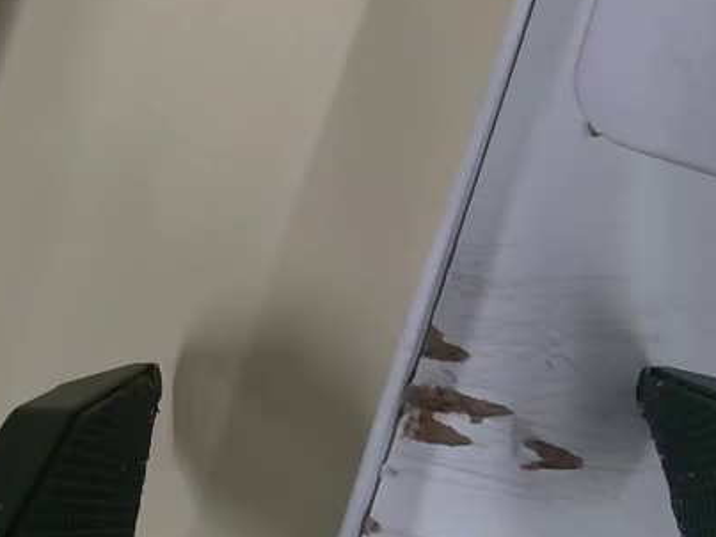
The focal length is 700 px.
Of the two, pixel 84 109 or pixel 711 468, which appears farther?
pixel 84 109

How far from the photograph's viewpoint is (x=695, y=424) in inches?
3.43

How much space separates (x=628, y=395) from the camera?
0.10 m

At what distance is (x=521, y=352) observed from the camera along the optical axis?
10.4 centimetres

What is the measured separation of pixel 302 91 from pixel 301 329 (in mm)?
39

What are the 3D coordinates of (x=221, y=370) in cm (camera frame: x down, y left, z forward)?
(1.6, 2.1, 10.8)

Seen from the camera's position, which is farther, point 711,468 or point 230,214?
point 230,214

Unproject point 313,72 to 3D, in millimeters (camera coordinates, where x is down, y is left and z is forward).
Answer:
(-32, 7, 117)

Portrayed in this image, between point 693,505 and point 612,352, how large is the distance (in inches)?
1.00

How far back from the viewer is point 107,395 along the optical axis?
0.08 m

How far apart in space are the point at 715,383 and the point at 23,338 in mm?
102

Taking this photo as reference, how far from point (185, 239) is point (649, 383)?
73mm

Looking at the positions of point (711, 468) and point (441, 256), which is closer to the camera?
point (711, 468)

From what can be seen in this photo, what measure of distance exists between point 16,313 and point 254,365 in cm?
4.0

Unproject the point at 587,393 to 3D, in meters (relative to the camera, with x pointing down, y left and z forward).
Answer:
(0.019, -0.034, 0.104)

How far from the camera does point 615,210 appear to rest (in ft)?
0.35

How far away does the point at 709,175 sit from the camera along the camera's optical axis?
109 mm

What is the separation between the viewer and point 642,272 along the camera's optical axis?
106 mm

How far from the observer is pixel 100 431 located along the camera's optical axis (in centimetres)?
7.7

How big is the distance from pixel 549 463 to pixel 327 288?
42mm

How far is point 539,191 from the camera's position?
108 mm
